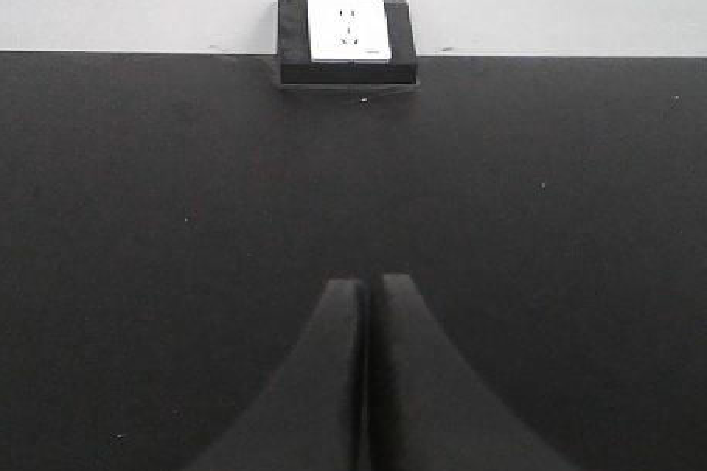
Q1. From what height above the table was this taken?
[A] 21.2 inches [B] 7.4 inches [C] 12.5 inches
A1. C

